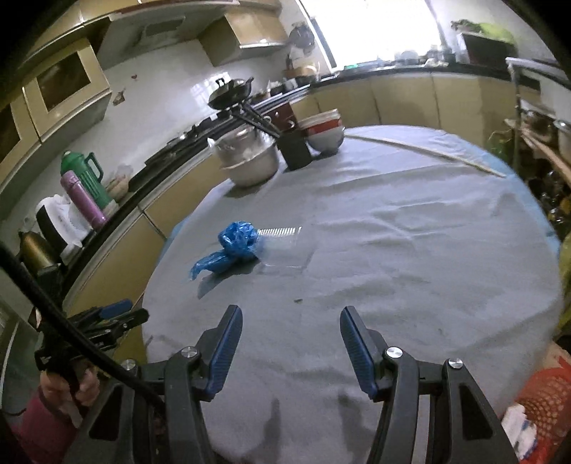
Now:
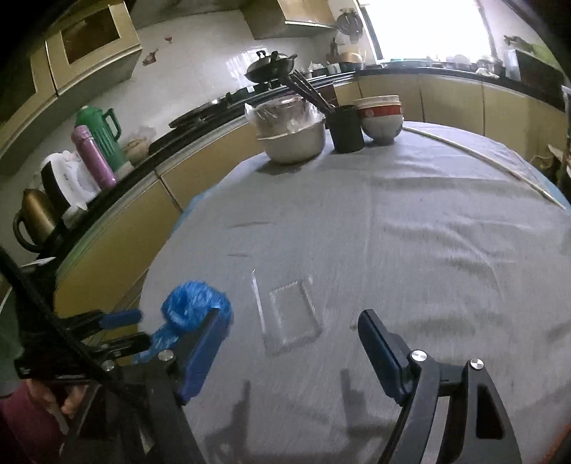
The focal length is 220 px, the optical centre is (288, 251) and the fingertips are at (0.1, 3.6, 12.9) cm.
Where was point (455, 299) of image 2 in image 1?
[376, 269]
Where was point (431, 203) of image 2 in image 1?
[362, 199]
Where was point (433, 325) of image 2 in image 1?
[357, 291]
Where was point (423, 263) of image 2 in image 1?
[350, 247]
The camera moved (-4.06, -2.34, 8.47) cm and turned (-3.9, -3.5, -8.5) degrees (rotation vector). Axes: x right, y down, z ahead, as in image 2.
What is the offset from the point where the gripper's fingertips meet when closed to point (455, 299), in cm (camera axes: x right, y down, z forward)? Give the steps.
In image 1: (376, 269)
Lens distortion: too large to triangulate
Depth by eye ≈ 16.1 cm
Right of the camera ≈ 16.0 cm
Down from the camera ≈ 4.5 cm
Offset = (right, down, depth) − fingertips = (16.0, 4.5, 16.1) − (0.1, 3.6, 12.9) = (15.9, 0.9, 3.2) cm
Would the fingertips close on that exact spot? no
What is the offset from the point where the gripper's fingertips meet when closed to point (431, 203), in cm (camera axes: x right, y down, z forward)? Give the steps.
In image 1: (362, 199)
Lens distortion: too large to triangulate
Depth by eye ≈ 25.8 cm
Right of the camera ≈ 20.3 cm
Down from the camera ≈ -6.9 cm
Offset = (right, down, depth) − fingertips = (20.3, -6.9, 25.8) − (0.1, 3.6, 12.9) = (20.2, -10.5, 12.9) cm
Would the fingertips close on that exact spot? no
